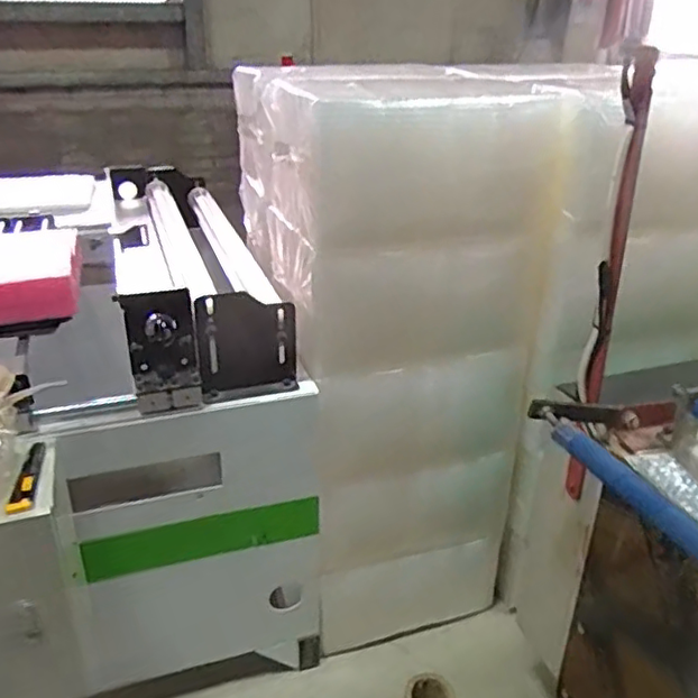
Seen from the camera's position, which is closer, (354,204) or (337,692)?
(354,204)

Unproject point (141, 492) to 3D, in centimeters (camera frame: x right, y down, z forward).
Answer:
(-38.0, 26.2, 123.3)

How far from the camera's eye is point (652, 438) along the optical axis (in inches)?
41.43

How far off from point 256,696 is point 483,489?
679 mm

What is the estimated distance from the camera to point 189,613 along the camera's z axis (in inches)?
53.43

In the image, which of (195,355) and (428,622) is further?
(428,622)

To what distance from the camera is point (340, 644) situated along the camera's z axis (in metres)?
1.587

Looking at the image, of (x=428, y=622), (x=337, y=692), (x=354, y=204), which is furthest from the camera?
(x=428, y=622)

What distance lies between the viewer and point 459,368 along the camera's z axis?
4.401 ft

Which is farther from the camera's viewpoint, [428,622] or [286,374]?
[428,622]

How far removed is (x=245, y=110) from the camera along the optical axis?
1561 millimetres

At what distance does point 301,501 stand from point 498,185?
2.379ft

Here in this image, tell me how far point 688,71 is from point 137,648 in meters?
1.544

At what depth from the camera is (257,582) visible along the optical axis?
1410 millimetres

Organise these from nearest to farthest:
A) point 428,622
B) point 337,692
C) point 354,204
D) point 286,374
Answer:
point 354,204 → point 286,374 → point 337,692 → point 428,622

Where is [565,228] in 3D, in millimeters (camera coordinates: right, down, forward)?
(409, -228, 1272)

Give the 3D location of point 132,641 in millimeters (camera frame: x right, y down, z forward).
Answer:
(-422, 571, 1314)

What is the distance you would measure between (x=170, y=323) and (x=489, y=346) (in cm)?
62.4

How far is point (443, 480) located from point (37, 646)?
2.740 feet

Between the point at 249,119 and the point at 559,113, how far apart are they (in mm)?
693

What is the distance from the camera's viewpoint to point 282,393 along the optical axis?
1.260 metres

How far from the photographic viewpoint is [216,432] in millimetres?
1223

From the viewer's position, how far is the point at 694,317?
61.45 inches
